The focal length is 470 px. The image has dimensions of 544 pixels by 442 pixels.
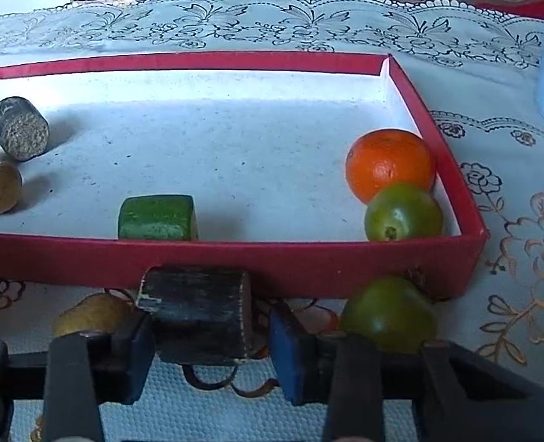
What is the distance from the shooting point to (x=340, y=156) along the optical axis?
266mm

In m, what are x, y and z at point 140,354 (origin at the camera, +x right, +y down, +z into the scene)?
(-0.029, 0.031, 0.104)

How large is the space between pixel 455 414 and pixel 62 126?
1.010ft

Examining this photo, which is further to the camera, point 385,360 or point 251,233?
point 251,233

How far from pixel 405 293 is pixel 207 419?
0.076 metres

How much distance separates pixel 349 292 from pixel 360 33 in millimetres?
353

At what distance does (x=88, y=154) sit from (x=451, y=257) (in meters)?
0.212

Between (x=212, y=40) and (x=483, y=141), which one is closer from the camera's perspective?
(x=483, y=141)

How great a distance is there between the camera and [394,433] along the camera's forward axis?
0.136 m

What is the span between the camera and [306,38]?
0.447 metres

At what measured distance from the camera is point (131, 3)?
578 mm

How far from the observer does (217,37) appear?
44.6 centimetres

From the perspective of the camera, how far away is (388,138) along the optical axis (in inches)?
8.69

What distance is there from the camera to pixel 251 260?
0.168m

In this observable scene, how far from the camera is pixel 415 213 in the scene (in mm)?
185

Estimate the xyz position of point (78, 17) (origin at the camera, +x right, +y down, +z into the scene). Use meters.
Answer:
(-0.248, -0.267, 0.547)

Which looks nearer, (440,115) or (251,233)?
(251,233)

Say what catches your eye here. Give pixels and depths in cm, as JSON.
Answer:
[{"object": "tan fruit", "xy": [93, 314], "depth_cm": 14.2}, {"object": "green fruit", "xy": [388, 313], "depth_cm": 14.8}]
